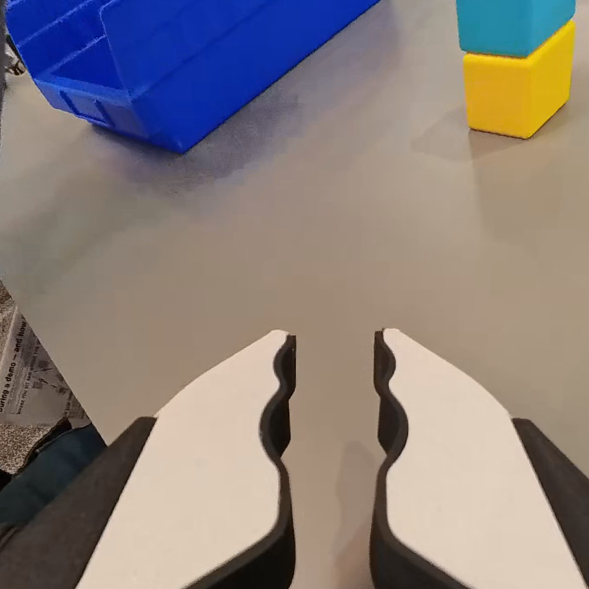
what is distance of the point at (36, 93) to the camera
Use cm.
70.9 centimeters

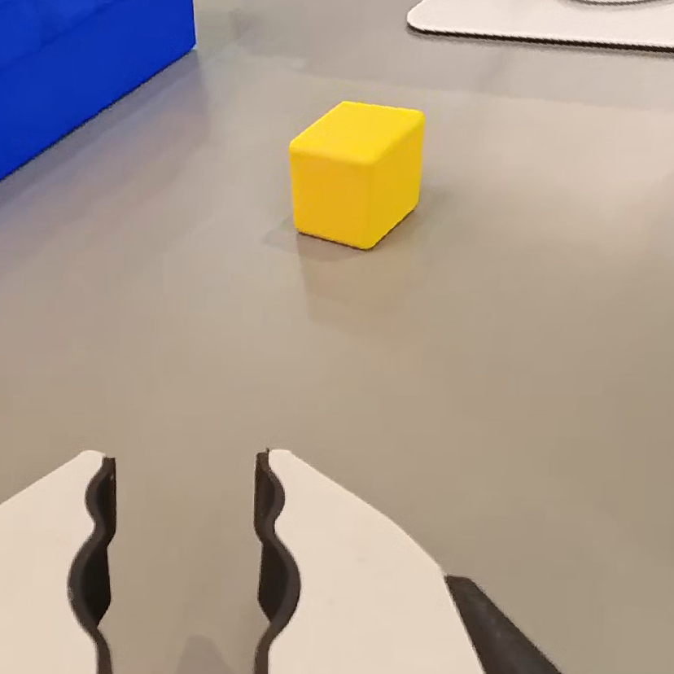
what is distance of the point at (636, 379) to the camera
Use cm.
24.7 centimeters

